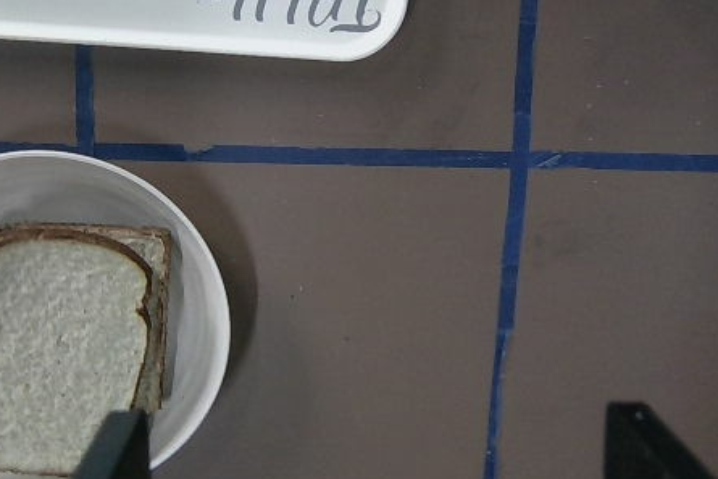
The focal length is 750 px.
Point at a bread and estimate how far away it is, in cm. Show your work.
Position in the image: (45, 354)
Edge pixels: (24, 472), (65, 228)
Size in the image = sqrt((65 - 24)**2 + (472 - 228)**2) = 247 px
Real size ~ 13.6 cm
Depth = focal length * real size / size in the image = 750 * 13.6 / 247 = 41.3 cm
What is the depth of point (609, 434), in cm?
14.4
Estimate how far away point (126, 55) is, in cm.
41.7
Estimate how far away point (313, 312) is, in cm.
44.0
